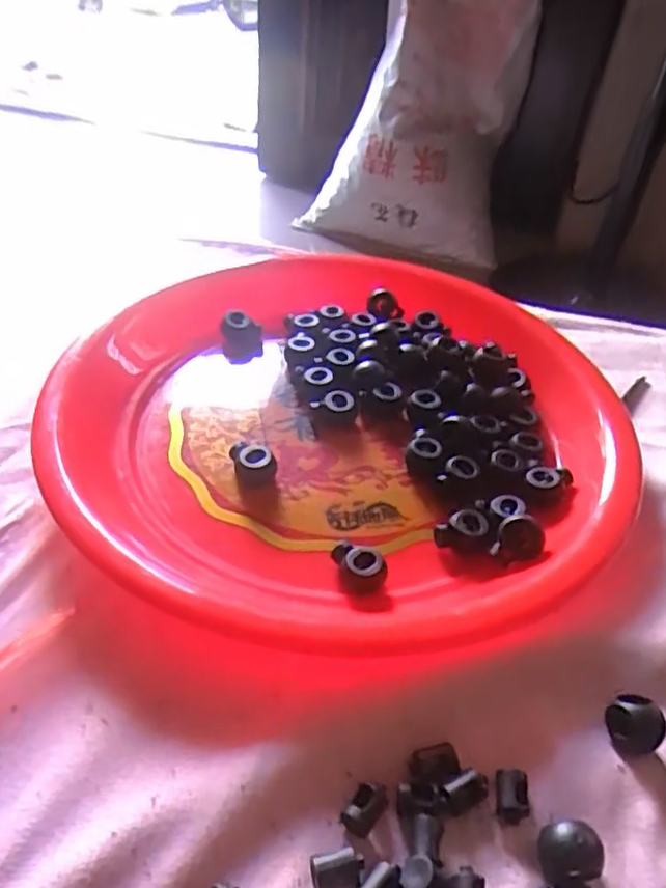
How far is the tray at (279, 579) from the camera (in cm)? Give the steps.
Endpoints: (30, 457), (642, 457)
Physical size ≈ 28.3 cm
Size in pixels = 642 - 30 = 612 px
Focal length ≈ 690 px
Depth = focal length * physical size / size in pixels = 690 * 28.3 / 612 = 31.9 cm
